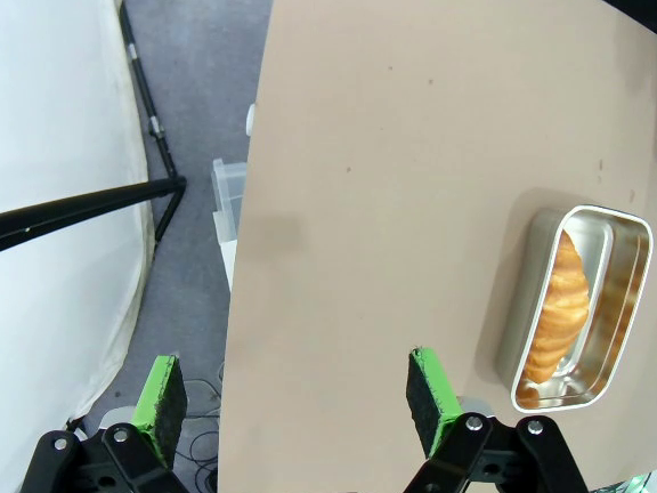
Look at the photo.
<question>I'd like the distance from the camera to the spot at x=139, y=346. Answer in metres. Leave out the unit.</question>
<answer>1.243</answer>
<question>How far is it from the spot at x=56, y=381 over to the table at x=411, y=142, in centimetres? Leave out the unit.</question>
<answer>104.9</answer>
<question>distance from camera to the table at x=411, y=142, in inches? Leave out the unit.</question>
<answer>12.1</answer>
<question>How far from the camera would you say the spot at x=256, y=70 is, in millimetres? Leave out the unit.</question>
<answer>1102</answer>
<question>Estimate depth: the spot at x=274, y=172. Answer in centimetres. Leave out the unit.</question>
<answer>30.2</answer>
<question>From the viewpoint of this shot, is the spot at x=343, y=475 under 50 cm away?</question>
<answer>yep</answer>
